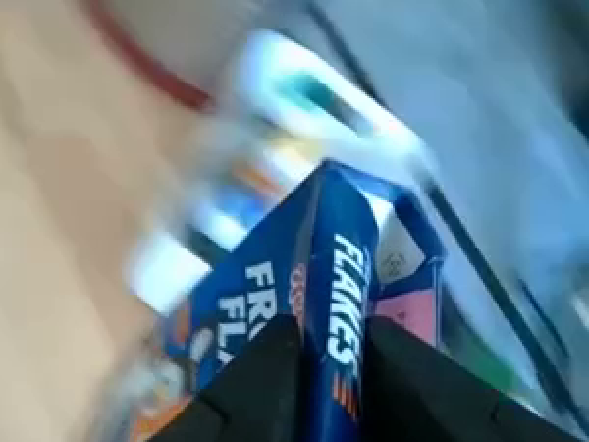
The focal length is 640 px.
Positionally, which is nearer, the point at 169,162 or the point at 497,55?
the point at 169,162

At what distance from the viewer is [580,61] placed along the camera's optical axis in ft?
9.782

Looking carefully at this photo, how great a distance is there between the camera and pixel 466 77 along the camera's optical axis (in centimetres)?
236.2

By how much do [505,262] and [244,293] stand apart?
1.964 m

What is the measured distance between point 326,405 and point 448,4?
2.689m

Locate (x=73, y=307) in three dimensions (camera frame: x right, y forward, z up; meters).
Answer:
(-0.124, 0.351, -0.048)

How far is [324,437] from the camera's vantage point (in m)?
0.080

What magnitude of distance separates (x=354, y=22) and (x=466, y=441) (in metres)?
2.183

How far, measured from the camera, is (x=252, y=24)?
1.390 feet

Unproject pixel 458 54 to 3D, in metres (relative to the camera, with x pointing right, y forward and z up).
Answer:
(0.608, 2.411, 0.621)

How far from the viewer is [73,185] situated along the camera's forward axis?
1.263 feet

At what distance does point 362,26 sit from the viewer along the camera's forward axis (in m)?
2.149

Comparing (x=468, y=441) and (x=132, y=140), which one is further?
(x=132, y=140)

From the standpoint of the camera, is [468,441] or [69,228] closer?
[468,441]

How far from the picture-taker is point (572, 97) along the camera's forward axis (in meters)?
2.757

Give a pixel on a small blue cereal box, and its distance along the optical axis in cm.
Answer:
(326, 279), 9.9 cm

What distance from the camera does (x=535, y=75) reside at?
2.663 meters

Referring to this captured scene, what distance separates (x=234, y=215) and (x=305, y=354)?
24.1cm
